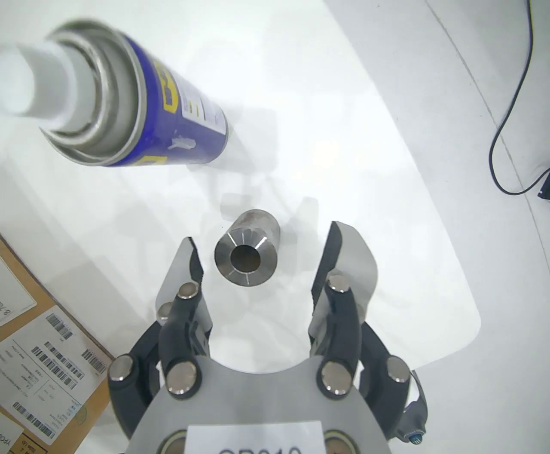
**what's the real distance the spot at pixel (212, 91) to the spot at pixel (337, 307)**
about 153 mm

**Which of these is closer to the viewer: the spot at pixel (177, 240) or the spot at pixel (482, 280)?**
the spot at pixel (177, 240)

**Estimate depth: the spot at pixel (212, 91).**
about 140 mm

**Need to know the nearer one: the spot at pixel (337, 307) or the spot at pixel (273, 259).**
the spot at pixel (337, 307)

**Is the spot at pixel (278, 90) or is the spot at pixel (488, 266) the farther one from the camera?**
the spot at pixel (488, 266)

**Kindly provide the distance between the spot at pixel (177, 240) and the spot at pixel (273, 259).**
about 110 mm

